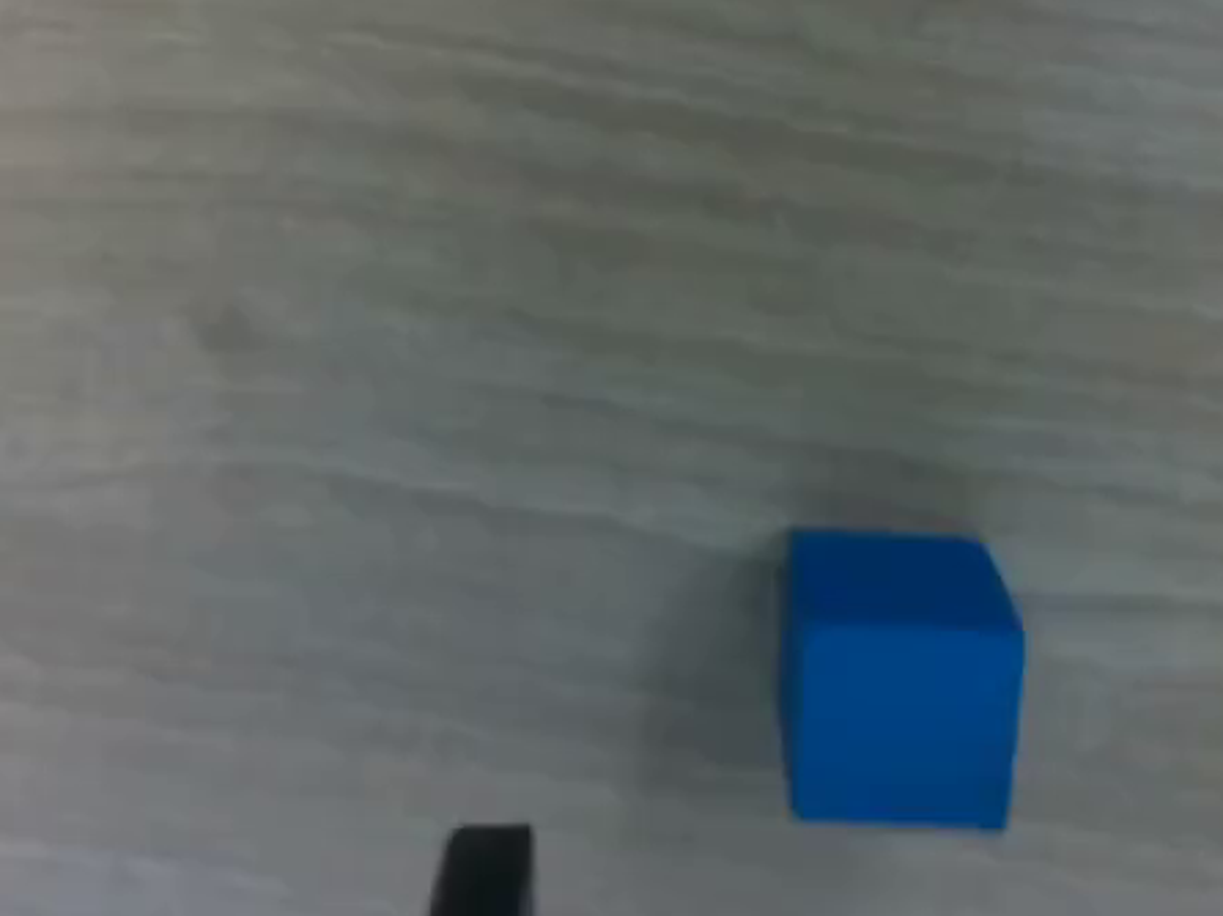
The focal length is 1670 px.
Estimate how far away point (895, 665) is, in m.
0.186
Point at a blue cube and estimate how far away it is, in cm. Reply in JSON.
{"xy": [900, 623], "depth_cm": 18.6}
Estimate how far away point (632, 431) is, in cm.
21.1
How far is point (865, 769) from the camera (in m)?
0.188
